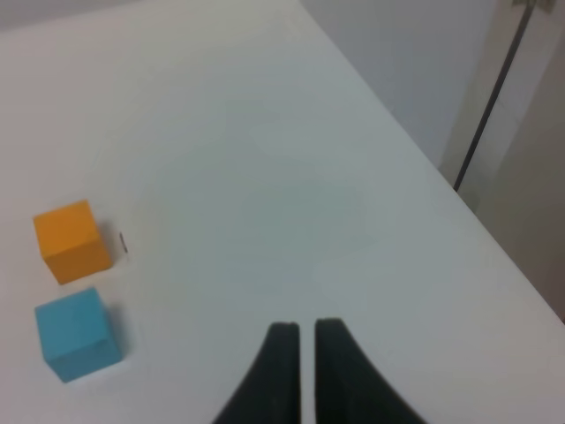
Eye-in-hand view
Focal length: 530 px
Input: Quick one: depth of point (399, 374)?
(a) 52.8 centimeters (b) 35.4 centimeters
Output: b
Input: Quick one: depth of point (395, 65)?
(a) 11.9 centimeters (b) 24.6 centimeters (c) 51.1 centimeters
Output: c
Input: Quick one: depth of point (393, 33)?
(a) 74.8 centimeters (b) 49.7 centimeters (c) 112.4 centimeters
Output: b
